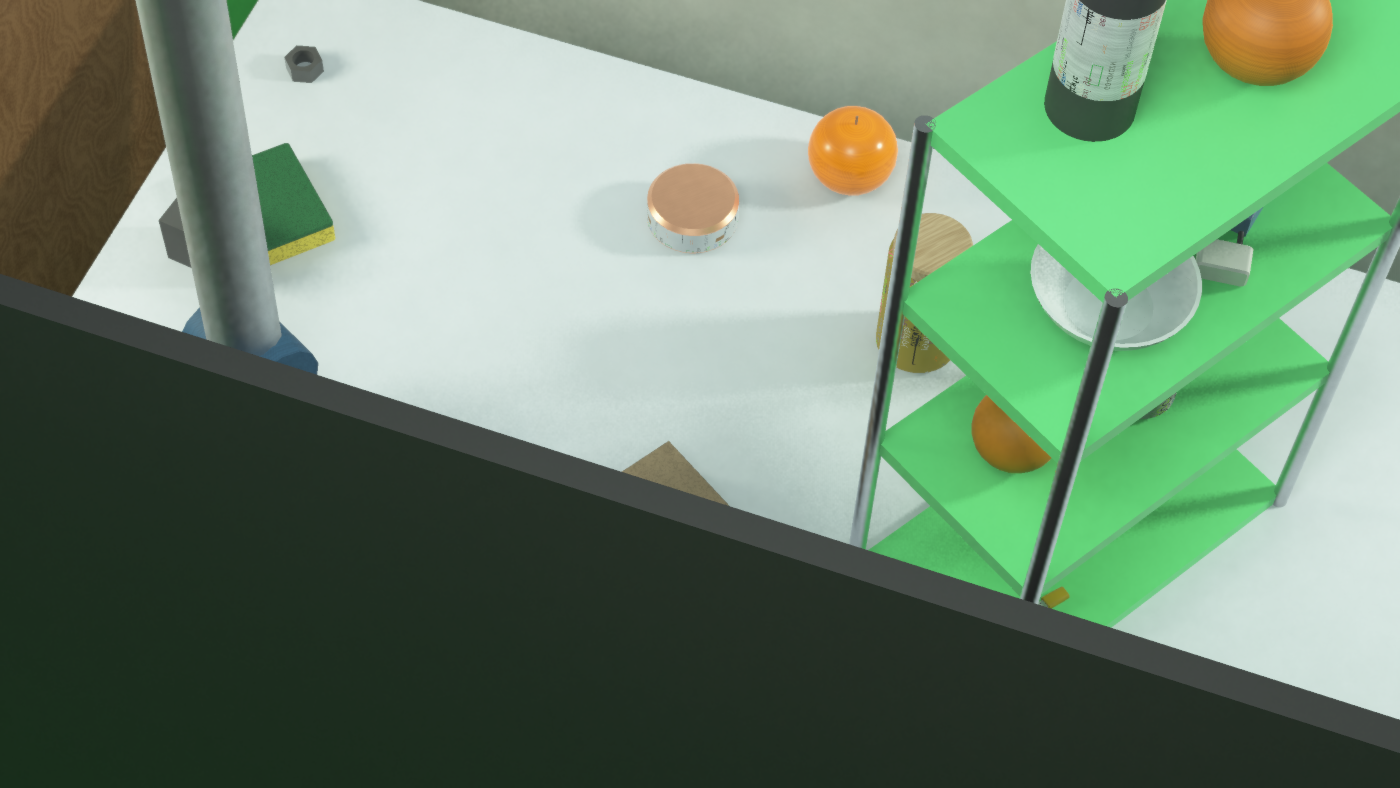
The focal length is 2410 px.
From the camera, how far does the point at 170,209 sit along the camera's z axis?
2166mm

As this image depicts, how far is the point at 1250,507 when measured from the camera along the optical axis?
81.59 inches

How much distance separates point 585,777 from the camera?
170.6 cm

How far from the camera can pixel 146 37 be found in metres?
1.67

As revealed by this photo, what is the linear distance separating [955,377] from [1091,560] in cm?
22.1

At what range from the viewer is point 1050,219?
4.999 ft

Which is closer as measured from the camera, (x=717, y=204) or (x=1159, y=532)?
(x=1159, y=532)

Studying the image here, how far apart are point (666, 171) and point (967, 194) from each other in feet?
0.94

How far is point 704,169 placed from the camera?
2238mm

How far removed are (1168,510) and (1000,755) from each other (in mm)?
654

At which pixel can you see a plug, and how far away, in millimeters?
(1054,598), 2009 millimeters

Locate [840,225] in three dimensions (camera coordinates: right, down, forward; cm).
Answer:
(13.1, -15.7, 225.0)

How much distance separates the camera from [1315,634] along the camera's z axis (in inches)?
79.59

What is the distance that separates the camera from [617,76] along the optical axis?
92.33 inches

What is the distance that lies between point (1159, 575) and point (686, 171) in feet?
1.89

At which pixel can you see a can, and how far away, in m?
(692, 208), 2.212 m

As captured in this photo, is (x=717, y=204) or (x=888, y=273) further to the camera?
(x=717, y=204)

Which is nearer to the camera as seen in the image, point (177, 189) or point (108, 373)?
point (108, 373)

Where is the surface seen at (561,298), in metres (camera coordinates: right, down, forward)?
(-0.126, -0.087, 2.195)
